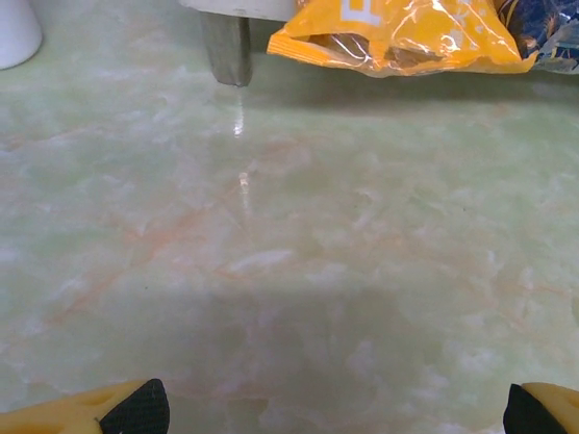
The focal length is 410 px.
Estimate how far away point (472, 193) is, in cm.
21.8
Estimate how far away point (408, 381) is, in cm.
16.8
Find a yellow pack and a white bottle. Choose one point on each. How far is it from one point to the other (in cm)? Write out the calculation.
Yellow pack: at (371, 36), depth: about 13.4 cm
White bottle: at (19, 26), depth: about 21.1 cm
Offset across the image: about 18.1 cm
Depth offset = 21.1 - 13.4 = 7.7 cm
Straight-line distance = sqrt(offset across the image^2 + depth offset^2) = sqrt(18.1^2 + 7.7^2) = 19.7 cm
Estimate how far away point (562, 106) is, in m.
0.260
